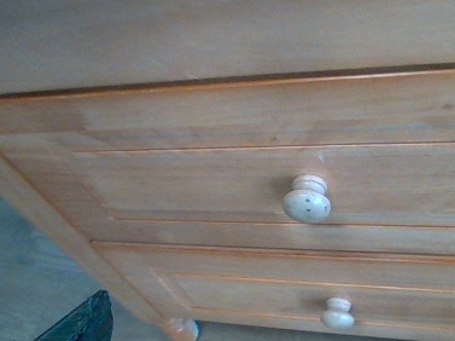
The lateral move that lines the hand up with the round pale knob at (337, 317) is 0.047 m right.
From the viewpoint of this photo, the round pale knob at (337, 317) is 0.351 m away.
